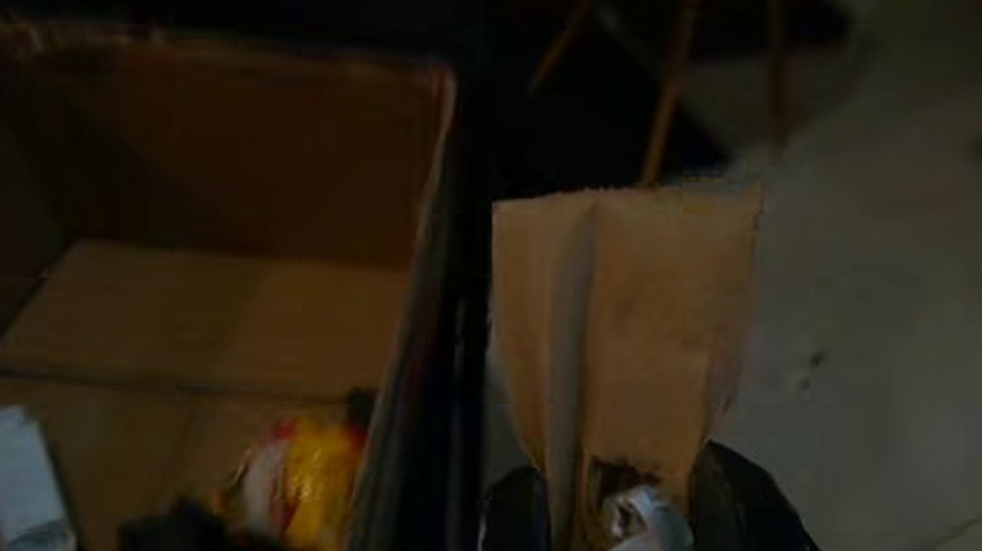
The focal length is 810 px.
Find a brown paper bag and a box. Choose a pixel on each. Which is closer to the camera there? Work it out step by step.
Brown paper bag: at (619, 284), depth ≈ 10.8 cm
Box: at (129, 173), depth ≈ 54.6 cm
Compare the depths: 10.8 < 54.6
Closer: brown paper bag
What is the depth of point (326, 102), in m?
0.507
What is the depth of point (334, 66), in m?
0.493
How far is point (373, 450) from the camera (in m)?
0.311
